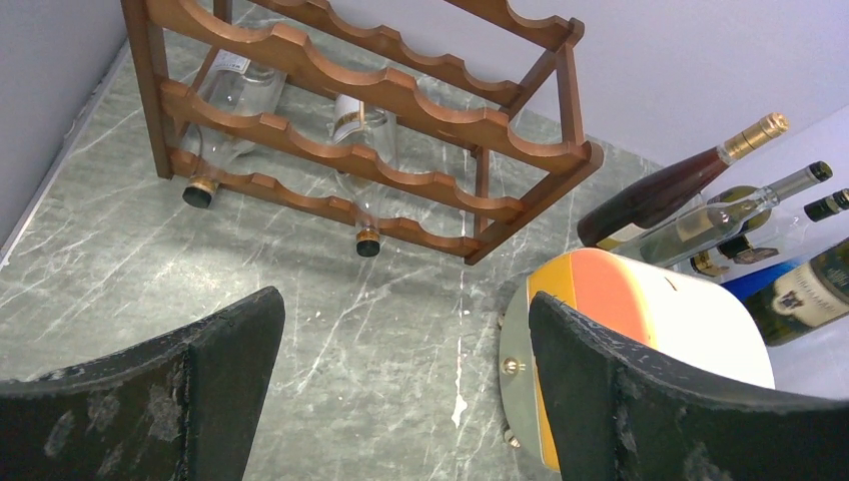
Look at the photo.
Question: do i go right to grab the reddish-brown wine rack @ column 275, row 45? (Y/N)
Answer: N

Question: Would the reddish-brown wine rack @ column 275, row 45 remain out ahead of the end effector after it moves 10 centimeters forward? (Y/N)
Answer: Y

